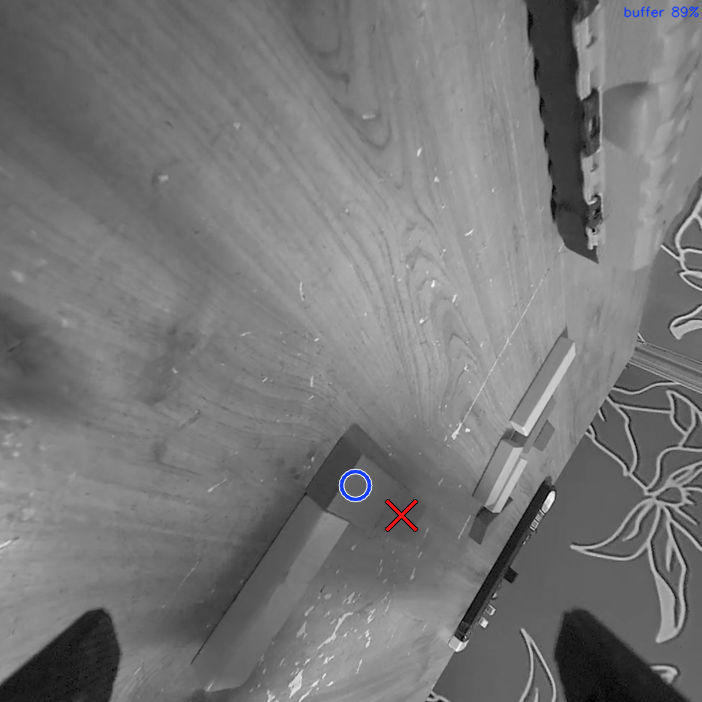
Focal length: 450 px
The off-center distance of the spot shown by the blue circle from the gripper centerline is 0.4 inches right.
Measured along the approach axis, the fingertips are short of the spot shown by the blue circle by 4.3 inches.
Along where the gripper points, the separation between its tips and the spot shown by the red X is 5.9 inches.
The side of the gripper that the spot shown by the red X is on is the right.
